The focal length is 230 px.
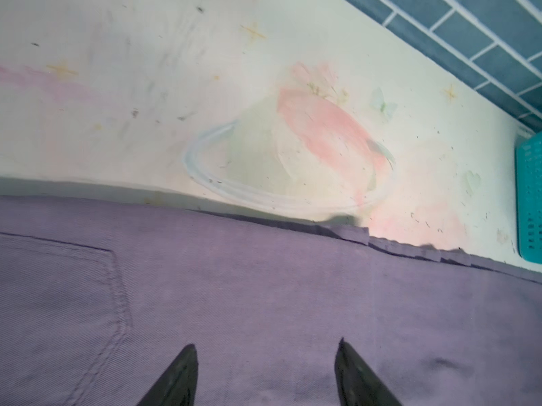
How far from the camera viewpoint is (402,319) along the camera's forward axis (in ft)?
0.943

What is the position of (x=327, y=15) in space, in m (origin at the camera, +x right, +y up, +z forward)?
(0.075, 0.237, 0.316)

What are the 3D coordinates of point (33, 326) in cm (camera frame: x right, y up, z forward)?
(-18.4, -8.9, 17.0)

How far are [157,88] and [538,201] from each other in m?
0.580

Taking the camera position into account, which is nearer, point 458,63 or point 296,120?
point 296,120

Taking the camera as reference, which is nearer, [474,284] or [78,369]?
[78,369]

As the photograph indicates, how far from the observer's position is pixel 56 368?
0.562ft

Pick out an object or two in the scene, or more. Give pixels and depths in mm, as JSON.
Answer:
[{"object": "back pocket", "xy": [37, 288], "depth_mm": 174}]

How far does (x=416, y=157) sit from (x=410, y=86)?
0.105 m

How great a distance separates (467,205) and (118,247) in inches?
18.73

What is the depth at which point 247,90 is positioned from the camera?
0.854ft

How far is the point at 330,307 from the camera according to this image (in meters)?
0.255

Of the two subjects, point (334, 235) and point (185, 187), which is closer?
point (185, 187)

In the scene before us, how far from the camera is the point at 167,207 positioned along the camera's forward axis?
215 millimetres

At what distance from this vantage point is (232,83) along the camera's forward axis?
0.255m

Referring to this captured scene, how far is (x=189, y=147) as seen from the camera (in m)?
0.230

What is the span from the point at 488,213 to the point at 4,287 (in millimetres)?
602

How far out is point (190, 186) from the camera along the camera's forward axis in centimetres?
22.5
